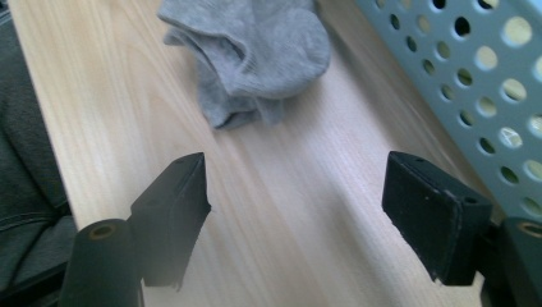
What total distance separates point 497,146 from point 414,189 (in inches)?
2.65

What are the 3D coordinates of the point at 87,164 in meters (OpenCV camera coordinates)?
(-0.113, 0.007, 0.171)

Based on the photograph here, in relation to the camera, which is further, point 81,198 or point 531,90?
point 81,198

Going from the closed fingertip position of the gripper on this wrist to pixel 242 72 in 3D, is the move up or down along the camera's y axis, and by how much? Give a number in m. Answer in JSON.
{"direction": "up", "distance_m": 0.044}

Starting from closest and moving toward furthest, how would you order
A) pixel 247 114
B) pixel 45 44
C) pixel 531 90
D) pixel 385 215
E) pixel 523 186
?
pixel 531 90, pixel 523 186, pixel 385 215, pixel 247 114, pixel 45 44

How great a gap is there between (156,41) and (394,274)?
7.81 inches

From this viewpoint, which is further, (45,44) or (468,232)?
(45,44)

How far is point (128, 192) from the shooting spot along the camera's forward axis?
0.539 ft

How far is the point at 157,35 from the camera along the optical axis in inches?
7.32

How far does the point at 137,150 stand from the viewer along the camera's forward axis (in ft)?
0.556

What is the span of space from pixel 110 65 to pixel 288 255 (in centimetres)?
16.6

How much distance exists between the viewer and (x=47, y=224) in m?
0.292

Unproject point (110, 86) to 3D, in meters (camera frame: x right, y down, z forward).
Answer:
(-0.105, -0.044, 0.181)

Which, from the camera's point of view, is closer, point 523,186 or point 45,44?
point 523,186

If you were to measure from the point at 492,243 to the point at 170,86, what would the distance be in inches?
6.81

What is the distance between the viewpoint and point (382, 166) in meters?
0.150

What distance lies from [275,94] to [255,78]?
12 millimetres

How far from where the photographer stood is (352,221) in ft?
0.477

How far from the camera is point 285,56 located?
13.1cm

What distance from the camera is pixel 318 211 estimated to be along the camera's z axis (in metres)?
0.149

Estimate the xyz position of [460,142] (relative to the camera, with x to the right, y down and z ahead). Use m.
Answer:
(0.095, -0.005, 0.138)

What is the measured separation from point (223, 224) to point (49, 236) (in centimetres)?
23.0

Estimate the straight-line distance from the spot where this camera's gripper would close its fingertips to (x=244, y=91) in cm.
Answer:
4.4

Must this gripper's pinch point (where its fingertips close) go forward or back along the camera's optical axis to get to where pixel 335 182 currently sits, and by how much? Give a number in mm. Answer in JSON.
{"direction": "forward", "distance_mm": 39}

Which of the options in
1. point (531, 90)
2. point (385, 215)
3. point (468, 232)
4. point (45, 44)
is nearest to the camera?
point (468, 232)

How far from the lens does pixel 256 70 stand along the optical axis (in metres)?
0.130

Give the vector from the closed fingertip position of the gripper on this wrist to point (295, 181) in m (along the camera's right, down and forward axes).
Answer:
(0.005, 0.009, 0.042)
